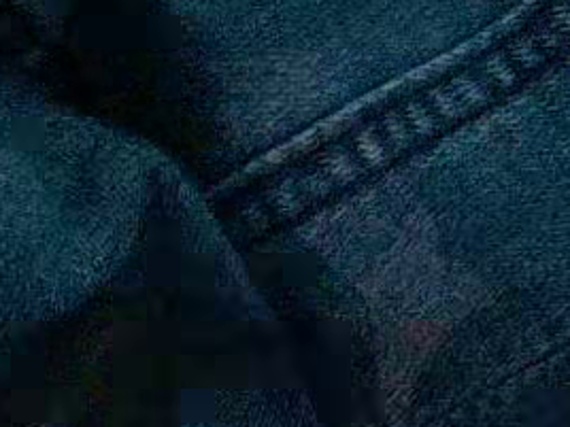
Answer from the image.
**Question:** If I'm looking through this camera, how far away is the blue jeans at pixel column 449, row 205?
Options: 8.1 inches | 4.2 inches
**Answer:** 4.2 inches

**Question:** What depth would a depth sensor at the camera report for point column 120, row 109?
Options: 6.8 inches | 2.6 inches | 4.2 inches
**Answer:** 4.2 inches

**Question:** At what distance from the camera does point column 135, row 54 appear?
Options: 4.1 inches | 7.8 inches
**Answer:** 4.1 inches

**Question:** What's the camera's distance to point column 568, row 268?
Options: 1.7 inches | 6.3 inches | 4.1 inches | 2.6 inches
**Answer:** 4.1 inches

**Question:** Estimate depth: point column 320, row 86.
Options: 4.2 inches | 2.5 inches
**Answer:** 4.2 inches

**Question:** Estimate depth: point column 105, row 11.
Options: 6.0 inches | 4.1 inches
**Answer:** 4.1 inches

